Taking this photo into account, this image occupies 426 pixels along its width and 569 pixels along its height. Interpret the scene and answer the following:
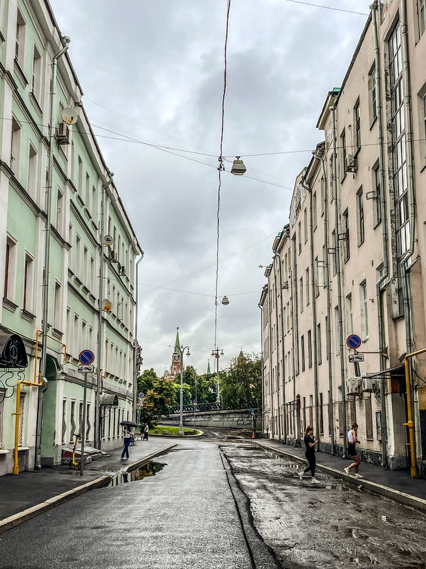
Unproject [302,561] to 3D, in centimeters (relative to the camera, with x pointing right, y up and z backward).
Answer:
(98, -304, -726)

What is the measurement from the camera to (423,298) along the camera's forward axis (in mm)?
18423

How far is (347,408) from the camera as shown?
27.9m

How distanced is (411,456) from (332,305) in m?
14.9

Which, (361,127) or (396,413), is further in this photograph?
(361,127)

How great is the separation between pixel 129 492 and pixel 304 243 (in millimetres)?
27119

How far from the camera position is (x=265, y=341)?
6759 cm

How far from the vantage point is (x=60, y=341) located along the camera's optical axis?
80.3ft

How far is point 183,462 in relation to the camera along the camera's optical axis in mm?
26929

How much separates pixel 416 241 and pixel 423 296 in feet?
5.30

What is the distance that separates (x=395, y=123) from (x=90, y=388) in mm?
18502

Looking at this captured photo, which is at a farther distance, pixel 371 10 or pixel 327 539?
pixel 371 10

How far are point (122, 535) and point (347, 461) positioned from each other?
680 inches

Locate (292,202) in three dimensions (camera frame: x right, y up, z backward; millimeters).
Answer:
(5228, 5411, -44200)

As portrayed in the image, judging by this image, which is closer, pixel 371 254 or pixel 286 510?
pixel 286 510

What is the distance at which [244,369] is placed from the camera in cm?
7528

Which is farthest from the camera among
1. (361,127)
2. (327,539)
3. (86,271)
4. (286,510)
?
(86,271)

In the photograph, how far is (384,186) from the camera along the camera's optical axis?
861 inches

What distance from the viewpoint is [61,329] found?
24370mm

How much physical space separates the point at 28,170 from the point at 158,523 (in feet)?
45.1

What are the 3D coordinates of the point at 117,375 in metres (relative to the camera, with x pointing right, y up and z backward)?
(-6.10, -5.81, -42.45)

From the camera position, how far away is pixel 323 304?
33.9 m

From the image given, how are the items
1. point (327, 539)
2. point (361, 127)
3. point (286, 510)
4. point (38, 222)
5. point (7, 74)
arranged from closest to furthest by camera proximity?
point (327, 539) → point (286, 510) → point (7, 74) → point (38, 222) → point (361, 127)
